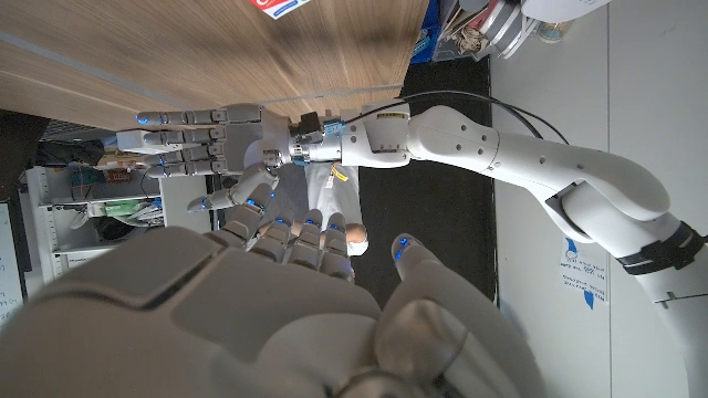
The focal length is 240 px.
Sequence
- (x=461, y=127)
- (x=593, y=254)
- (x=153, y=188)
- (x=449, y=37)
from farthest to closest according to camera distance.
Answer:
(x=153, y=188)
(x=449, y=37)
(x=593, y=254)
(x=461, y=127)

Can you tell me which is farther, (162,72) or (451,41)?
(451,41)

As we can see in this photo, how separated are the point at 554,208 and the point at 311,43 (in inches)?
16.10

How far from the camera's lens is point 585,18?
1012 mm

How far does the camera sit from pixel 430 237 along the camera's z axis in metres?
1.73

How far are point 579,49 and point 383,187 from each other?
112.5cm

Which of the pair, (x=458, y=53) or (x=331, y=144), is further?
(x=458, y=53)

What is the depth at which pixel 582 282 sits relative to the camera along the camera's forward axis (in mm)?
1060

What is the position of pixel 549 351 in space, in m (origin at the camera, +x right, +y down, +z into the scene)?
(1.032, 0.696, 1.265)

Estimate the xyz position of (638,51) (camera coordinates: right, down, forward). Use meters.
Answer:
(0.987, -0.484, 0.838)

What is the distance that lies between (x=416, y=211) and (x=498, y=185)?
553 millimetres

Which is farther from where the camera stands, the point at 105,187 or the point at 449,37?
the point at 105,187

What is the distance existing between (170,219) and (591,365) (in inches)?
87.17

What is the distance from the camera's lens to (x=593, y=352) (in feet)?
3.38

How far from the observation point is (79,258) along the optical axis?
1.60m

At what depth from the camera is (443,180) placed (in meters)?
1.70

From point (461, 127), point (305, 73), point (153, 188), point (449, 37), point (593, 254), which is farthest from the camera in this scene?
point (153, 188)

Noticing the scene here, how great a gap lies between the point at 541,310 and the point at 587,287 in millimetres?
325

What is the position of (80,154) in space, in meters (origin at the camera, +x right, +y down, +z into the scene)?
(-1.345, -0.235, 1.227)

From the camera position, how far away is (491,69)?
1643mm

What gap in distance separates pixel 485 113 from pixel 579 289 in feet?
3.55

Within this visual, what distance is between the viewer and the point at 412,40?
0.34 metres

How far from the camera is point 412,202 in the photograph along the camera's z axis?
1724 millimetres
